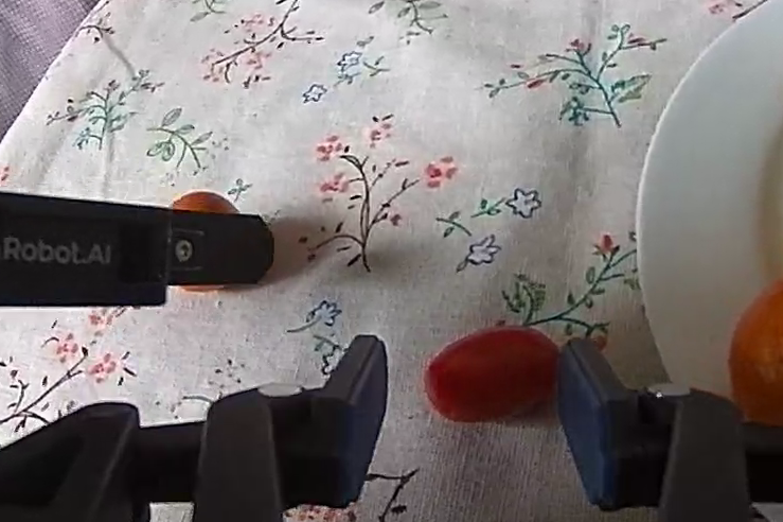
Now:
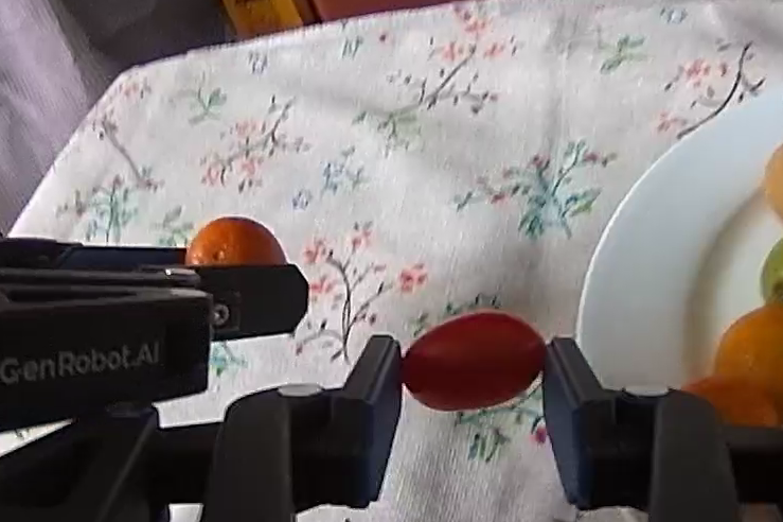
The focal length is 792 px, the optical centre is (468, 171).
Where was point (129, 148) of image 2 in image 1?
[127, 50]
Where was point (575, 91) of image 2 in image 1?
out of view
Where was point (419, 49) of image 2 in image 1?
out of view
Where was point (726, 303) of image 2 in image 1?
out of view
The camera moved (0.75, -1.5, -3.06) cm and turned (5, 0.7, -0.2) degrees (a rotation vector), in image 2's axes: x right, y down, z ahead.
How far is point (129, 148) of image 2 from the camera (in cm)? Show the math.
In image 1: (127, 50)
Lens distortion: too large to triangulate
Estimated depth ≈ 37.2 cm
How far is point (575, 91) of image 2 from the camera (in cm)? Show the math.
In image 1: out of view, so can't triangulate
Estimated depth ≈ 30.8 cm
